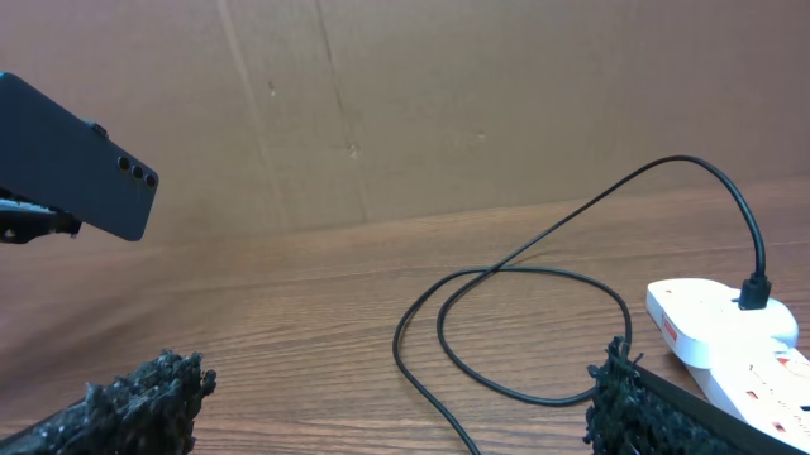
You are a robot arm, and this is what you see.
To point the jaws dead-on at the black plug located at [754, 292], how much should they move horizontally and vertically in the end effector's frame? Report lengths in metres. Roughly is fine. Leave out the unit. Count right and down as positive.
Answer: [0.23, 0.08]
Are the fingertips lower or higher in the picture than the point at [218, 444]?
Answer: higher
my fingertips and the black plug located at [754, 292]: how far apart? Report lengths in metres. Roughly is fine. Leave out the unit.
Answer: 0.28
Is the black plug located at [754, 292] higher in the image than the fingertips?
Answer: yes
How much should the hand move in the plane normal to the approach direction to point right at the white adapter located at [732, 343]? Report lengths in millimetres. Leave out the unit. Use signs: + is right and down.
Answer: [211, 105]
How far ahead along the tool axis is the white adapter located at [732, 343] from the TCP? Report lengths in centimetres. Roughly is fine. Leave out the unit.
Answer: 14
